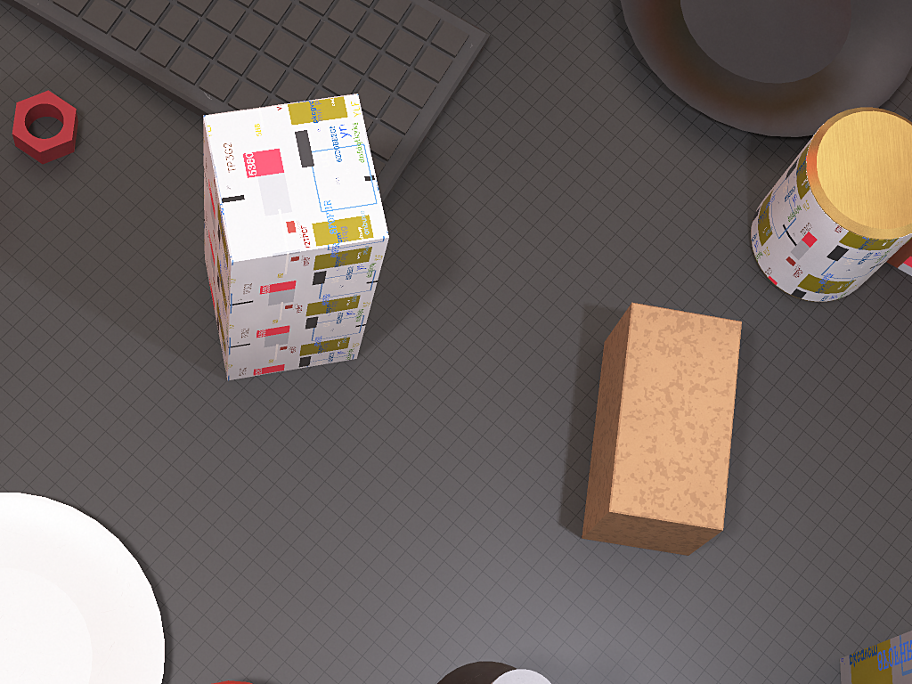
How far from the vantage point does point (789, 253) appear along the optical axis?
0.982 metres

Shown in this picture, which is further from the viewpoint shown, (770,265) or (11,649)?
(770,265)

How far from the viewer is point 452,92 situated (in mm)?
1021

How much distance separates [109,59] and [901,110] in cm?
46.3

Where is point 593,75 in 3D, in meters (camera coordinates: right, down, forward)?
(0.080, -0.156, 1.049)

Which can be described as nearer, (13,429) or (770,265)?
(13,429)

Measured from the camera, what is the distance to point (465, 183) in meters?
1.019

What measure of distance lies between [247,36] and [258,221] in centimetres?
24.8

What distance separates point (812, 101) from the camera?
3.445 feet

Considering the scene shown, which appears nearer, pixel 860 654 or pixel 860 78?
pixel 860 654

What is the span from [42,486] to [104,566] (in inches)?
2.27

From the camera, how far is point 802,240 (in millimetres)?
963

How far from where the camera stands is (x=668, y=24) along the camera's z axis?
3.461ft

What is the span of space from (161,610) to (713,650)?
11.48 inches

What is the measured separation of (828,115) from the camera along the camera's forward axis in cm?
104.5

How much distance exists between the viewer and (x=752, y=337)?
1.013 metres

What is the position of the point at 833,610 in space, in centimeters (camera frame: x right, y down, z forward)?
(20.4, 14.5, 97.2)
